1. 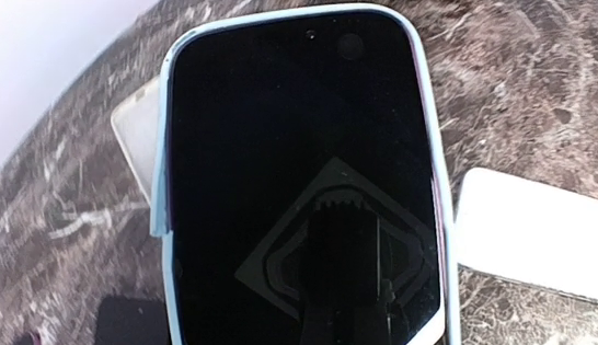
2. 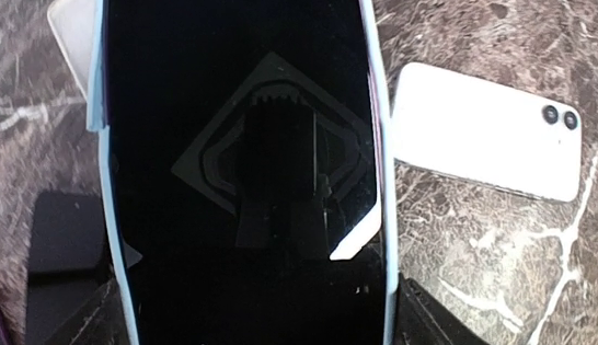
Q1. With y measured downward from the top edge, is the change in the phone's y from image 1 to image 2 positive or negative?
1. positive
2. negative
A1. 2. negative

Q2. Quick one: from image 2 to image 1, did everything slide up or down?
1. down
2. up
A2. 1. down

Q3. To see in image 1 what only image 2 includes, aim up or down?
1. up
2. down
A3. 2. down

